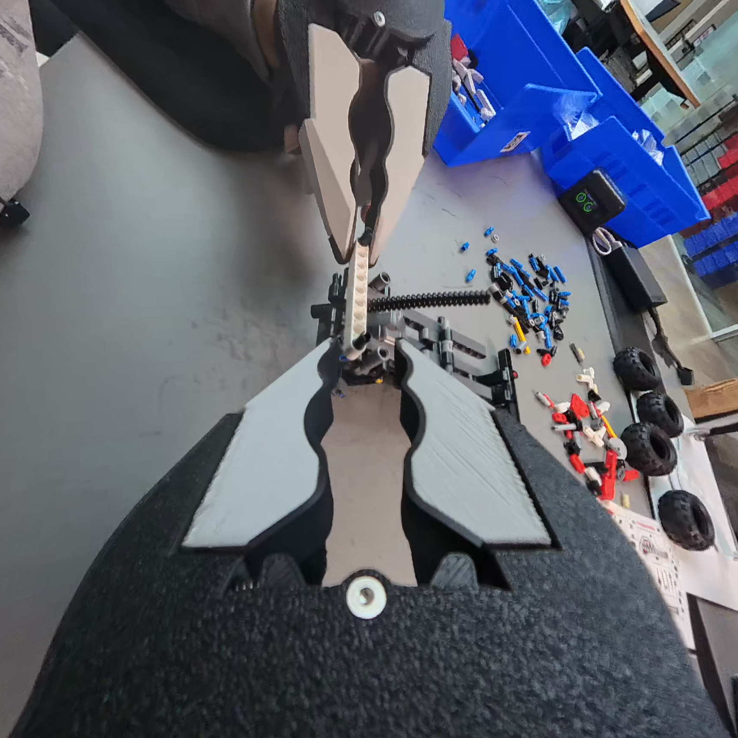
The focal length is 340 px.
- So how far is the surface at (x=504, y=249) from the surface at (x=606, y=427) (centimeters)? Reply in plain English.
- Roughly 22 cm in a straight line.
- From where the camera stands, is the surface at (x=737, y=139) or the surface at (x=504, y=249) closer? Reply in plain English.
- Closer: the surface at (x=504, y=249)
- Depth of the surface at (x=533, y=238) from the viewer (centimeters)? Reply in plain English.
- Depth: 45 cm.
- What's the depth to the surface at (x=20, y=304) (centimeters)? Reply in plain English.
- About 15 cm from the camera.
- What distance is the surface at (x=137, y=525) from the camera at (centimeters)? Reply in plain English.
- I'd estimate 6 cm.
